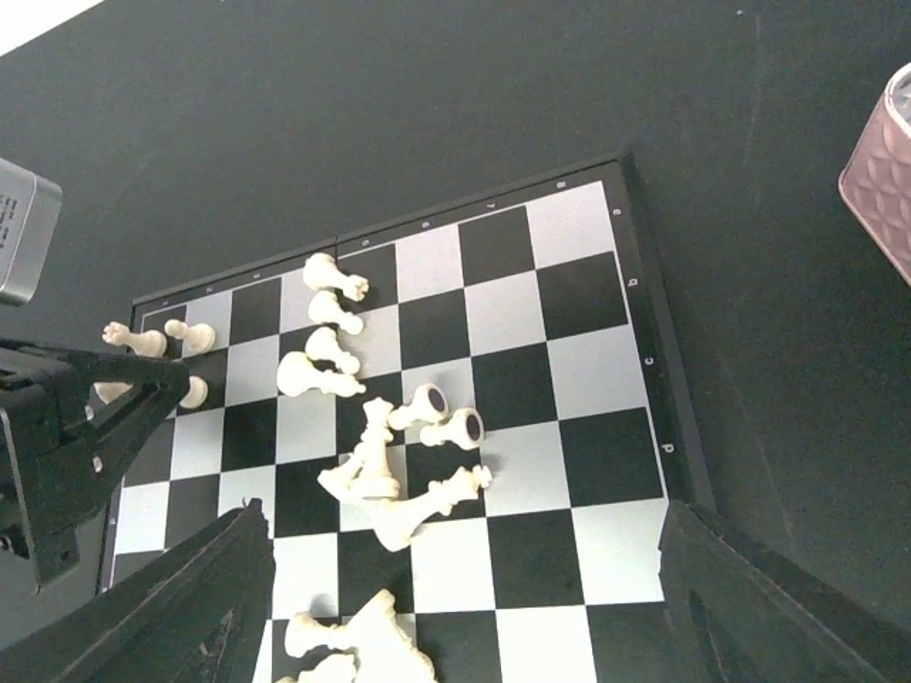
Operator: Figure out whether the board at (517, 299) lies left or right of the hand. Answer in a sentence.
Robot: With respect to the fingers, the board at (517, 299) is located on the right.
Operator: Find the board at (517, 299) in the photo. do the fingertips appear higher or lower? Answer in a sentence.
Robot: The fingertips are lower in the photo.
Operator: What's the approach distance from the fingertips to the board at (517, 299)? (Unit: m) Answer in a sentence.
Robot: Counting only the direction the gripper points, the board at (517, 299) is ahead of the jaw tips by 0.141 m.
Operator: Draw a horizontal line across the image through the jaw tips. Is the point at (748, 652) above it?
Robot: No.
